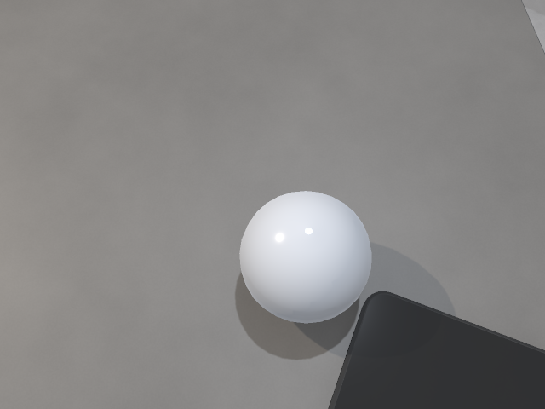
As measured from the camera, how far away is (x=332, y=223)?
0.208 m

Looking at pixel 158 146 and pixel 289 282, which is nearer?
pixel 289 282

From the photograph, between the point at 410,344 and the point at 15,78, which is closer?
the point at 410,344

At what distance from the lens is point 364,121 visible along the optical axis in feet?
0.963

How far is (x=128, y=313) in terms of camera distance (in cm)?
24.9

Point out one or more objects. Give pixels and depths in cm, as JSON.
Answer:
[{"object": "ball", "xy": [305, 256], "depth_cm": 20.2}]

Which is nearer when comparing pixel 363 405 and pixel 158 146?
pixel 363 405

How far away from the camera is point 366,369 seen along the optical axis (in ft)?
0.750

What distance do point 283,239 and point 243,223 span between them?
6.6cm

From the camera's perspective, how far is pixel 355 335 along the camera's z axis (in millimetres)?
236

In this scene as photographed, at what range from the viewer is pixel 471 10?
32.8 centimetres

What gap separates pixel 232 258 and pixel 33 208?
10.7 centimetres

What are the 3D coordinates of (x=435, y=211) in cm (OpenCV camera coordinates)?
(8.3, 0.4, 27.0)

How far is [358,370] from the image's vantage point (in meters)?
0.229

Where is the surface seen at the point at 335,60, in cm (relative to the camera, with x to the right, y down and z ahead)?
(3.7, -8.4, 31.2)

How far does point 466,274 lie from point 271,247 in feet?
0.351

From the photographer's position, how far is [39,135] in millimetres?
292

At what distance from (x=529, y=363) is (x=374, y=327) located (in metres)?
0.067
